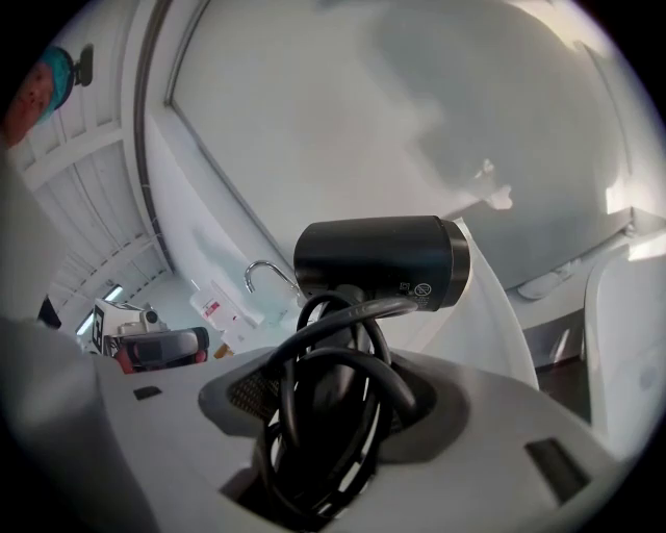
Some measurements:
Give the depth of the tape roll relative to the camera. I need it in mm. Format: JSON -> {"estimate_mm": null}
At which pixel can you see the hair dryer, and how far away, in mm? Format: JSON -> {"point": [380, 259], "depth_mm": 102}
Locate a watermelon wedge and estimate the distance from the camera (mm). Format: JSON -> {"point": null, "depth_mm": null}
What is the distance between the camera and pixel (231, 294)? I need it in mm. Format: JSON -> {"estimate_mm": 1160}
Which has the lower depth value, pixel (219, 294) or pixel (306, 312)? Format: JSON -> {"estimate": "pixel (306, 312)"}
